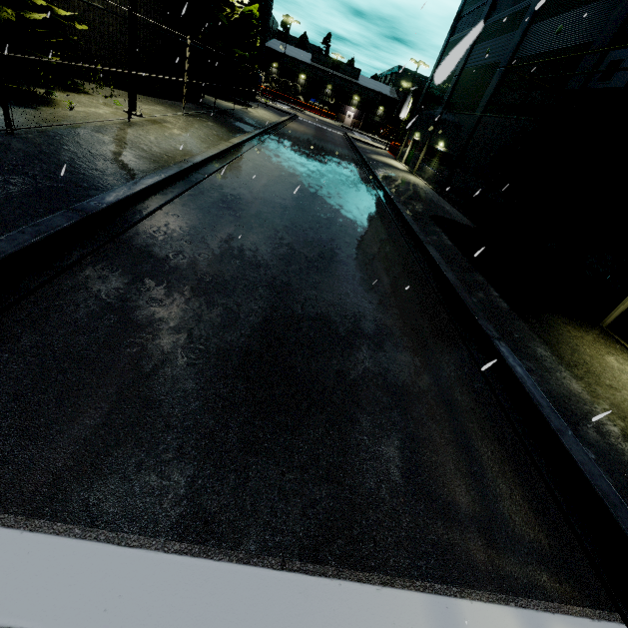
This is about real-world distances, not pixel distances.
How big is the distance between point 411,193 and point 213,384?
65.2 feet

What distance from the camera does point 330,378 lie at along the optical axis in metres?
4.24

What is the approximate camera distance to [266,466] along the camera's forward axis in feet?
9.86

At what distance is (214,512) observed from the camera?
101 inches

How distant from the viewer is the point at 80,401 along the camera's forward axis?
9.65ft

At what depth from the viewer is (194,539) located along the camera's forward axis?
7.82 ft

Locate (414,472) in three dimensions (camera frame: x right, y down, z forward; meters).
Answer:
(1.09, 1.72, 3.48)

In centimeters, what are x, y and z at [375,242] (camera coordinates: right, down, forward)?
(186, -218, 965)

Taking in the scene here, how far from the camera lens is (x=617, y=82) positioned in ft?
37.3

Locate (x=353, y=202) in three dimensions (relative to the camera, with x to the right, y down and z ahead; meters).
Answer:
(1.62, -4.56, 13.01)

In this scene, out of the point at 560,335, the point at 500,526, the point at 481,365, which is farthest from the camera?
the point at 560,335

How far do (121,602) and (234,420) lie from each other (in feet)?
4.98

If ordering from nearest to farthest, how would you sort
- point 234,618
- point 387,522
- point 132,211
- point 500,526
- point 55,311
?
point 234,618, point 387,522, point 500,526, point 55,311, point 132,211

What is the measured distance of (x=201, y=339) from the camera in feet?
13.3

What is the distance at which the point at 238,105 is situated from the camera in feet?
95.7

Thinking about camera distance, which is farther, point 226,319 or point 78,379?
point 226,319

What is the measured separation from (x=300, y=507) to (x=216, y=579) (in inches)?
32.1

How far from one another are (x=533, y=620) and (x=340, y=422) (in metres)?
2.25

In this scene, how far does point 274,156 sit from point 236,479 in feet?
51.5

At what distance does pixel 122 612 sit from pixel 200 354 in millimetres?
2328

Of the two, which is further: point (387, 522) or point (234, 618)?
point (387, 522)

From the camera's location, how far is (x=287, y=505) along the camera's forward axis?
2785 mm

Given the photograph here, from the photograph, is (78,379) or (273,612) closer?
(273,612)
